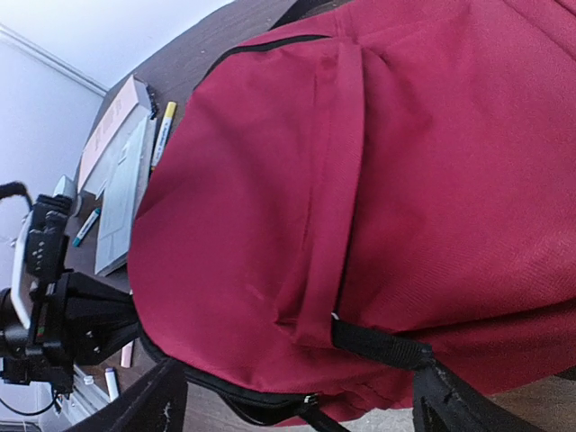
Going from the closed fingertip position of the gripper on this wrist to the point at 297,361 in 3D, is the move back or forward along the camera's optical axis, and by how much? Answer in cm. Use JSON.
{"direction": "forward", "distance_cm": 4.7}

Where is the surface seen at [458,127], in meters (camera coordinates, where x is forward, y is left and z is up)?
(0.155, -0.096, 0.050)

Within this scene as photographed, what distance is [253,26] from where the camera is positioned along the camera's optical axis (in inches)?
15.88

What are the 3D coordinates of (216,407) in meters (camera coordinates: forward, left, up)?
(0.241, 0.071, -0.181)

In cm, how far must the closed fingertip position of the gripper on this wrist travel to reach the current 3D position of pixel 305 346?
5.2

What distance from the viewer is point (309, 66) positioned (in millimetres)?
244

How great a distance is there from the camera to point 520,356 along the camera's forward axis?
105mm

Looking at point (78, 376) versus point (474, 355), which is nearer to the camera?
point (474, 355)

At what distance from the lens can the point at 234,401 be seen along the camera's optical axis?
5.56 inches

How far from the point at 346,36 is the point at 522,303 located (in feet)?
0.839

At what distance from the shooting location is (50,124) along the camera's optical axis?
0.654 meters

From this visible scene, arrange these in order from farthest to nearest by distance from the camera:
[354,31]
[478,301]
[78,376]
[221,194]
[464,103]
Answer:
[78,376], [354,31], [221,194], [464,103], [478,301]

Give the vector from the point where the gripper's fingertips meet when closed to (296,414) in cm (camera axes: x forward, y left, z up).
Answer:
(3.7, 0.0, -4.5)

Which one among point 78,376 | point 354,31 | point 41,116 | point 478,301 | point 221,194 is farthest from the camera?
point 41,116

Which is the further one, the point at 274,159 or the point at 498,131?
the point at 274,159

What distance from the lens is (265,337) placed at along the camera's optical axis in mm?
154

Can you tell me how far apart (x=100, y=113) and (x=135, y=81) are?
32.5 centimetres

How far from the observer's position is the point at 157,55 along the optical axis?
0.601 metres

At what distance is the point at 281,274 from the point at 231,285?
0.031 meters

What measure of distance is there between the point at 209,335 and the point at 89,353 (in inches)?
4.70

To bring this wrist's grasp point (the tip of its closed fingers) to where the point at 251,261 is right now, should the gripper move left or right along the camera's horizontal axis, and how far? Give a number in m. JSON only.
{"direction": "left", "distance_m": 0.026}

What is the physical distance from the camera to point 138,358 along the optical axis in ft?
1.044

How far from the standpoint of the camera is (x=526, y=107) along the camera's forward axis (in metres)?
0.127

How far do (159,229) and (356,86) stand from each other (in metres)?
0.179

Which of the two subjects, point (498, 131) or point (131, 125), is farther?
point (131, 125)

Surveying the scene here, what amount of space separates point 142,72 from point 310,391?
0.742 meters

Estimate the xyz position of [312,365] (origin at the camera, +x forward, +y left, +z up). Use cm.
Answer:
(13.5, -1.0, -7.3)
